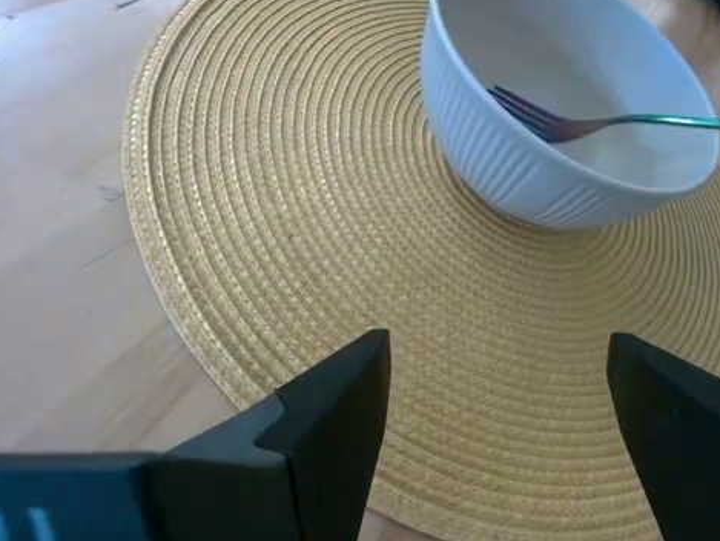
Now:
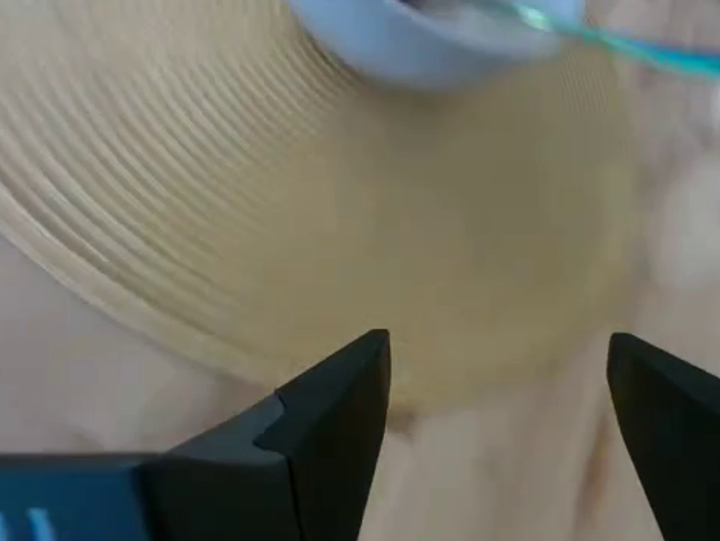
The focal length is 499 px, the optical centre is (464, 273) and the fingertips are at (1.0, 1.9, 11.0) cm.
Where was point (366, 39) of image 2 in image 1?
[516, 186]
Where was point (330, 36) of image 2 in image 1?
[482, 185]
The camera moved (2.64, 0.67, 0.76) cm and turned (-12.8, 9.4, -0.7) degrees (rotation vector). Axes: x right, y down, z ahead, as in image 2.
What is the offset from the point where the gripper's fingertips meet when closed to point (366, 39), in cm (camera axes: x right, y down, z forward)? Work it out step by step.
Match in image 1: (516, 186)
Lens distortion: small
Without the rotation = (516, 186) rotated by (12.8, -9.4, 0.7) degrees = (436, 65)
Disparity in x = 436 - 366 = 70 px
Pixels from centre = 436 - 464 = -28 px
Depth = (focal length * move right - pixels from centre * move ahead) / disparity = (499 * 2.64 - (-28) * 0.76) / 70 = (1317.36 - (-21.28)) / 70 = 1338.64 / 70 = 19.1 cm
Right of the camera = (x - centre x) * depth / focal length = (366 - 464) * 19.1 / 499 = -3.8 cm
Down from the camera = (y - centre y) * depth / focal length = (39 - 273) * 19.1 / 499 = -9.0 cm
From the fingertips = (right, down, depth) - fingertips = (-3.8, -9.0, 19.1) - (1.0, 1.9, 11.0) = (-4.8, -10.9, 8.1) cm
If I closed now, would that point be between the fingertips? no
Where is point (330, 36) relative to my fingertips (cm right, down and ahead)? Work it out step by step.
Match in image 1: (482, 185)
Lens distortion: small
Without the rotation = (482, 185) rotated by (12.8, -9.4, 0.7) degrees = (400, 62)
Disparity in x = 400 - 330 = 70 px
Pixels from centre = 400 - 464 = -64 px
Depth = (focal length * move right - pixels from centre * move ahead) / disparity = (499 * 2.64 - (-64) * 0.76) / 70 = (1317.36 - (-48.64)) / 70 = 1366 / 70 = 19.5 cm
Right of the camera = (x - centre x) * depth / focal length = (330 - 464) * 19.5 / 499 = -5.2 cm
Down from the camera = (y - centre y) * depth / focal length = (36 - 273) * 19.5 / 499 = -9.3 cm
From the fingertips = (right, down, depth) - fingertips = (-5.2, -9.3, 19.5) - (1.0, 1.9, 11.0) = (-6.2, -11.2, 8.5) cm
If I closed now, would that point be between the fingertips? no
